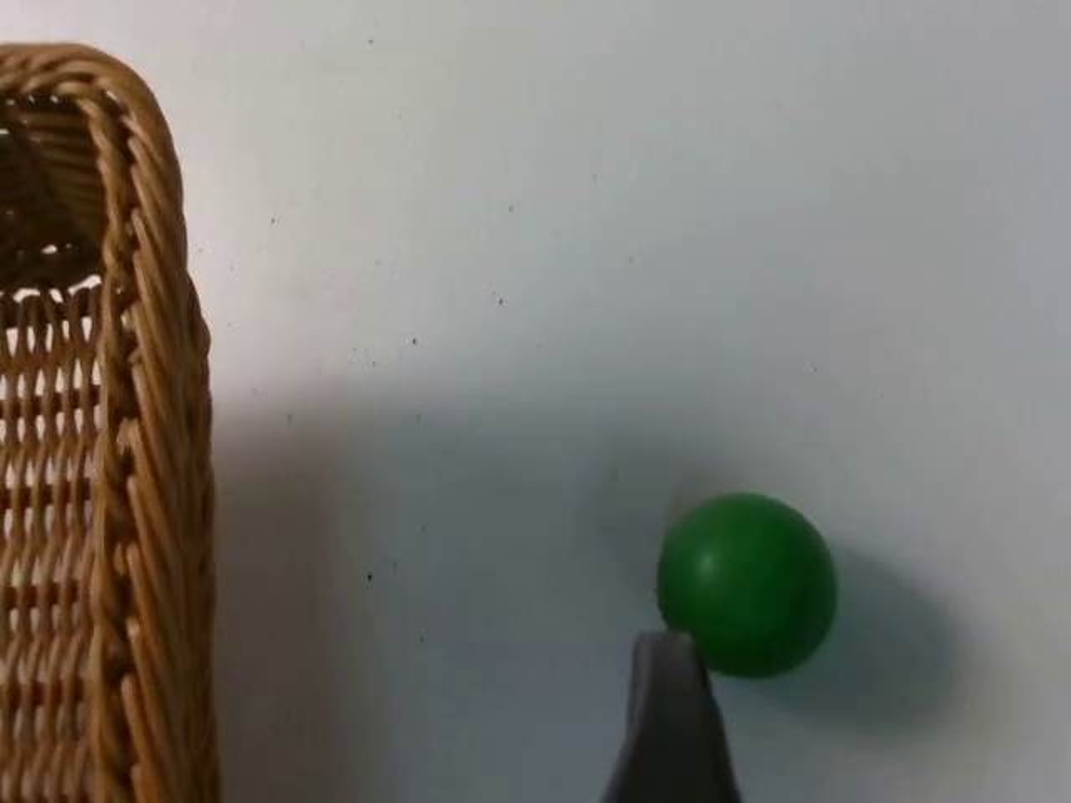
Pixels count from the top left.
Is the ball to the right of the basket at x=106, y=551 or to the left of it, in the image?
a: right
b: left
a
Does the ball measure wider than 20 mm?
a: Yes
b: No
a
